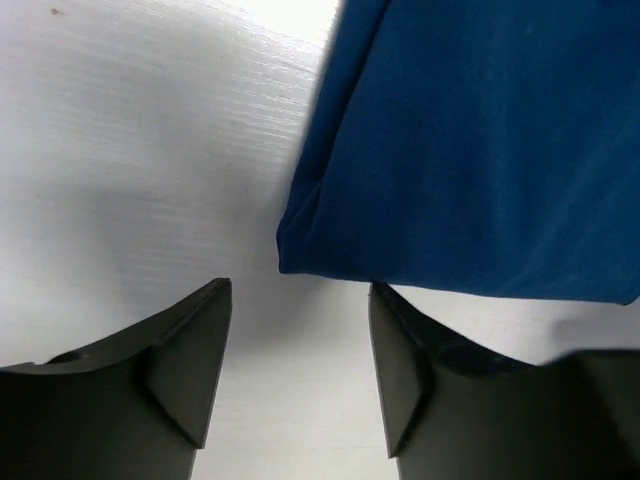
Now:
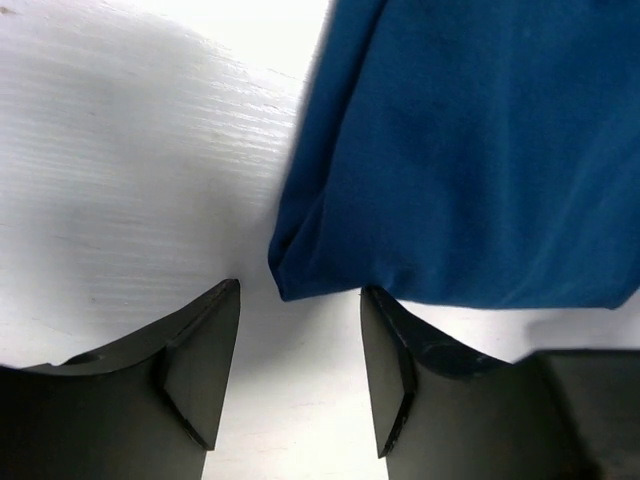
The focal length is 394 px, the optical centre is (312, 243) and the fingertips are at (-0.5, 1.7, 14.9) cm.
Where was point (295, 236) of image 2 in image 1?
[294, 217]
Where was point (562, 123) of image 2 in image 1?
[564, 116]
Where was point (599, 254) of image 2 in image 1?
[607, 247]
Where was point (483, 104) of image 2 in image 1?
[475, 98]
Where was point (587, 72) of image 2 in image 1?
[591, 68]
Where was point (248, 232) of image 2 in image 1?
[260, 212]
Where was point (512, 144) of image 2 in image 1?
[511, 136]
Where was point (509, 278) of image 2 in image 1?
[508, 266]
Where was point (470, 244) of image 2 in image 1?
[467, 232]
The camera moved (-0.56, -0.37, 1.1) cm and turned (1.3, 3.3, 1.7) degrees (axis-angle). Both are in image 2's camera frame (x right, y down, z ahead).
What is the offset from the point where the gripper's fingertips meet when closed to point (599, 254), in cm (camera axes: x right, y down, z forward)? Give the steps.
Match in image 1: (607, 247)
Lens distortion: small
Without the rotation = (607, 247) rotated by (-1.3, -3.3, -1.7) degrees = (573, 248)
Disparity in x = 573 − 599 = -26 px
Pixels from centre = 573 − 312 = 261 px
Depth = (focal length × move right − pixels from centre × move ahead) ÷ disparity = (394 × (-0.56) − 261 × 1.1) ÷ (-26) = (-220.64 − 287.1) ÷ (-26) = -507.74 ÷ (-26) = 19.5 cm
Right of the camera ≈ 14.4 cm
Down from the camera ≈ 0.5 cm
From the fingertips = (right, down, depth) − fingertips = (14.4, 0.5, 19.5) − (-0.5, 1.7, 14.9) = (14.9, -1.2, 4.6) cm
If I closed now, would that point be between the fingertips? no
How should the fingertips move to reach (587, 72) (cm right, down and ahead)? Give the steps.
Match in image 1: (591, 68)
Lens distortion: small
Without the rotation = (591, 68) rotated by (-1.3, -3.3, -1.7) degrees = (551, 77)
Disparity in x = 551 − 587 = -36 px
Pixels from centre = 551 − 312 = 239 px
Depth = (focal length × move right − pixels from centre × move ahead) ÷ disparity = (394 × (-0.56) − 239 × 1.1) ÷ (-36) = (-220.64 − 262.9) ÷ (-36) = -483.54 ÷ (-36) = 13.4 cm
Right of the camera ≈ 9.5 cm
Down from the camera ≈ -5.9 cm
From the fingertips = (right, down, depth) − fingertips = (9.5, -5.9, 13.4) − (-0.5, 1.7, 14.9) = (10.0, -7.6, -1.5) cm
If I closed now, would that point be between the fingertips? no
